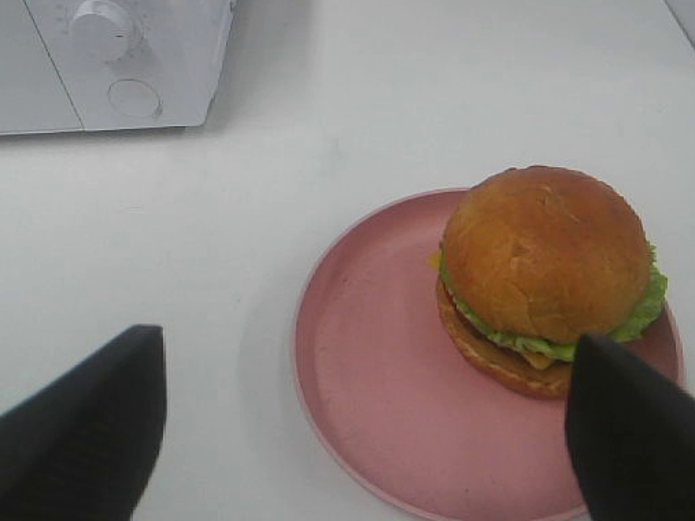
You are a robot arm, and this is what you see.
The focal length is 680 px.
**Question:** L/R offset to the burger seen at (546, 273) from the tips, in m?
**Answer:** Something like 0.08 meters right.

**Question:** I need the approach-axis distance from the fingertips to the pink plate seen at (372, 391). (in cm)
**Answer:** Approximately 20 centimeters.

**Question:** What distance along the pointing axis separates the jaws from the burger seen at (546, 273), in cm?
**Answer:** 17 centimeters along the approach axis.

